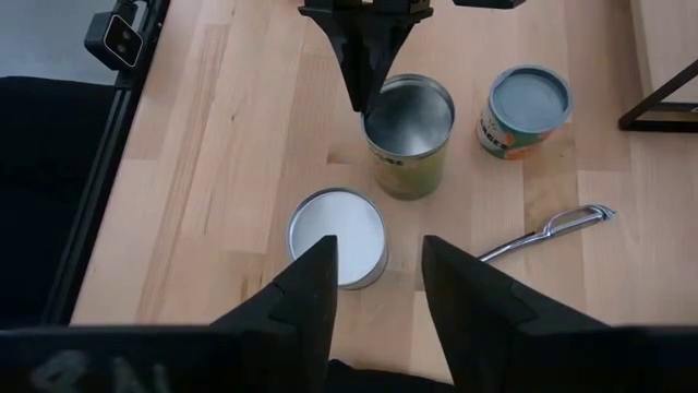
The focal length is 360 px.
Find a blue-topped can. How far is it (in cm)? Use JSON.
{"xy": [527, 110], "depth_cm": 29.6}
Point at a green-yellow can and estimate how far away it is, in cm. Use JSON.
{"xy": [408, 121], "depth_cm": 25.8}
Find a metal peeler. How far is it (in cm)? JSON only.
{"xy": [587, 214], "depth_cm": 31.1}
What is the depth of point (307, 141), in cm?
36.9
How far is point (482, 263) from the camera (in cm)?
8.4
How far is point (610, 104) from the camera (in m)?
0.340
